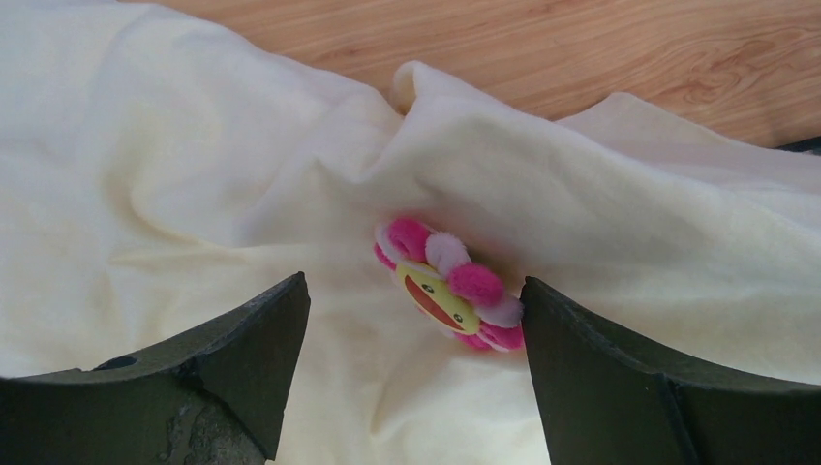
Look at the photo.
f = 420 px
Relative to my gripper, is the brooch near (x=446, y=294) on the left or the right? right
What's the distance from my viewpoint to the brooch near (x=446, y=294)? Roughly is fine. 6 in
